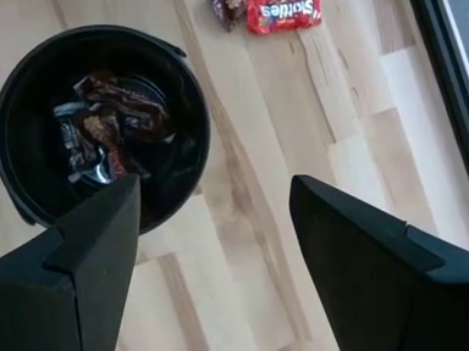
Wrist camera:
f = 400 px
Question: Which way should the camera pan to push the round black plastic cup further from the centre of the view, right or left?
Answer: right

Question: In the unaltered camera image, is the round black plastic cup to the left or right of the gripper?
Answer: left

